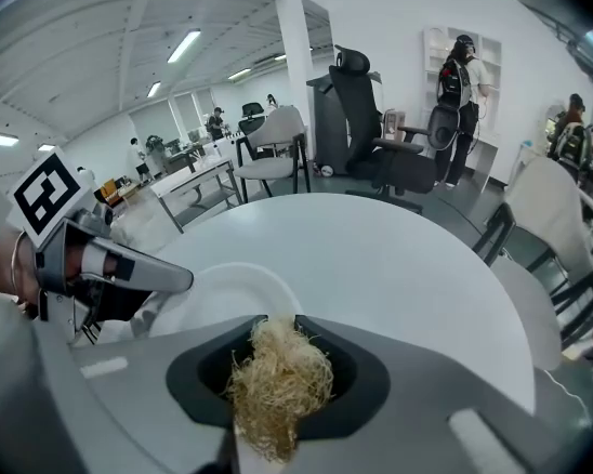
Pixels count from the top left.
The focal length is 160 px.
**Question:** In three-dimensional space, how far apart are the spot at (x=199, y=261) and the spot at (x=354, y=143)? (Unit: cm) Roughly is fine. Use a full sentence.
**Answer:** From the spot at (x=199, y=261) to the spot at (x=354, y=143) it is 99 centimetres.

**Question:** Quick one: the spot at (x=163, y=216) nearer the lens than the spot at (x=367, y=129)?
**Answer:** No

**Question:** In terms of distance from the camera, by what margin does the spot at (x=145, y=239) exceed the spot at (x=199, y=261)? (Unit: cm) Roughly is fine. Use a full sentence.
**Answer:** Relative to the camera, the spot at (x=145, y=239) is deeper than the spot at (x=199, y=261) by 152 centimetres.

